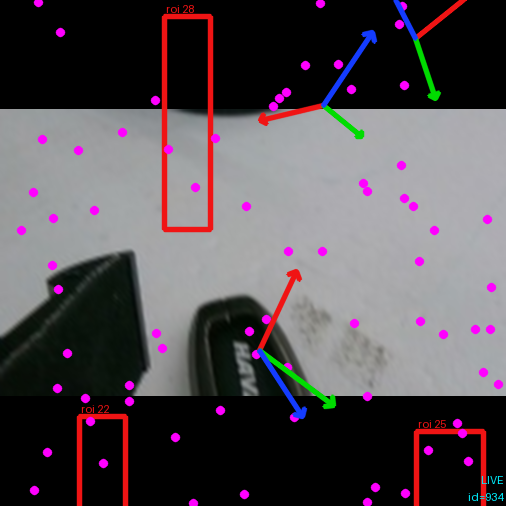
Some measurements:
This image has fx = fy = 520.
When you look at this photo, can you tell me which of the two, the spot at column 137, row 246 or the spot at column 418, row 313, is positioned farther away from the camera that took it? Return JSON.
{"result": "spot at column 137, row 246"}
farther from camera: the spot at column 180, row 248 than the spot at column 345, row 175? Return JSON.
{"result": false}
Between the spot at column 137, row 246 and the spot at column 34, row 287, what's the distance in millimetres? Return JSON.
{"result_mm": 48}
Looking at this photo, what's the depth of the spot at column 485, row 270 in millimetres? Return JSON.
{"result_mm": 249}
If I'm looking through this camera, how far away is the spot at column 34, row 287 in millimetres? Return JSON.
{"result_mm": 250}
